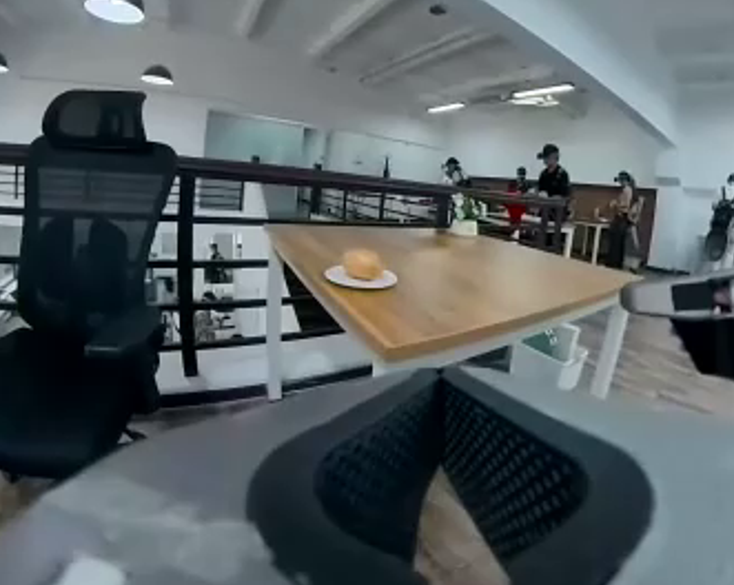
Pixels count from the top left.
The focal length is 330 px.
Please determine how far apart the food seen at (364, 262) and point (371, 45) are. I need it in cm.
560.3
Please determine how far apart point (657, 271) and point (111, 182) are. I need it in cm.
599.4
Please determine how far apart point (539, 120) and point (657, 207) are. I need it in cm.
251.2
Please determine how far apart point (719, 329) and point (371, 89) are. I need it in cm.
698.0
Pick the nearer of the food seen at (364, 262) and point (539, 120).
food seen at (364, 262)
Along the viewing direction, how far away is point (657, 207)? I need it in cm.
382.8
